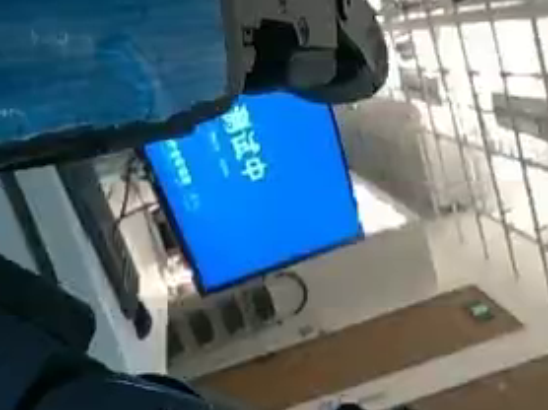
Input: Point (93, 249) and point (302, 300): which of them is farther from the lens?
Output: Point (302, 300)
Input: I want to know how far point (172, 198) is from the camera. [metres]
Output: About 1.41 m
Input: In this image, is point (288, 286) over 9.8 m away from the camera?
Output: Nope
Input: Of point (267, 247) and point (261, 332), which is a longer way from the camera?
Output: Point (261, 332)
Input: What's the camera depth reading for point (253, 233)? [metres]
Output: About 1.45 m
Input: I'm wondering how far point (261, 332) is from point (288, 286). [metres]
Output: About 0.32 m
